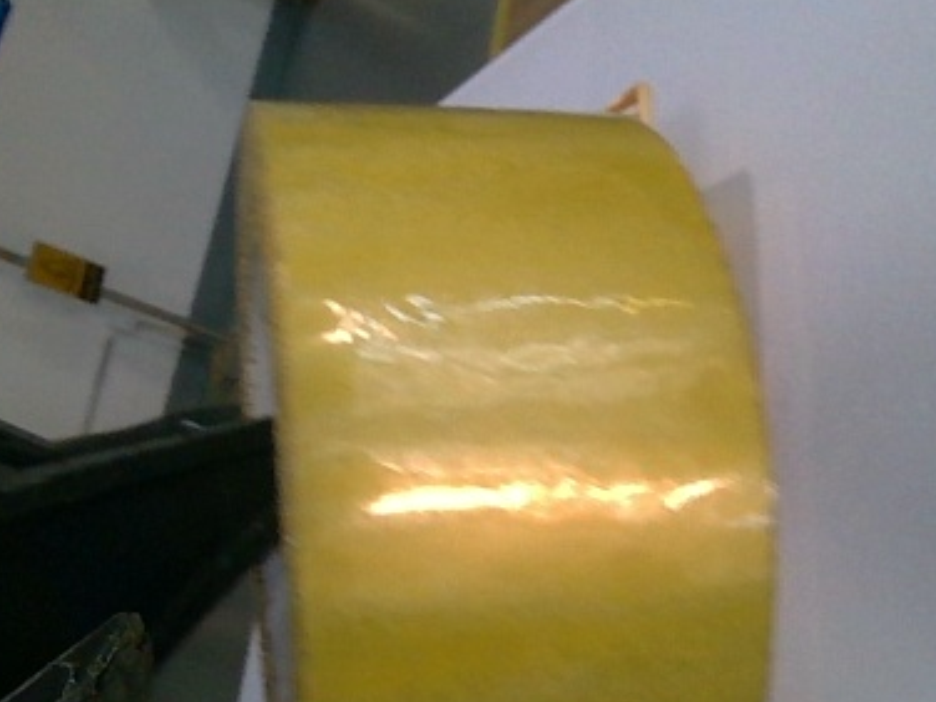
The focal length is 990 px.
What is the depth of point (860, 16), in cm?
51.6
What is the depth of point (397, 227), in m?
0.11
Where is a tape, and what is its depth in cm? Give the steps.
Pixel: (516, 638)
Endpoints: (283, 513), (770, 483)
Apparent span = √((770 - 283)² + (513 - 483)²) = 488 px
True span ≈ 5.1 cm
Distance = focal length · true span / apparent span = 990 · 5.1 / 488 = 10.3 cm
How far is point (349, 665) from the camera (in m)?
0.10
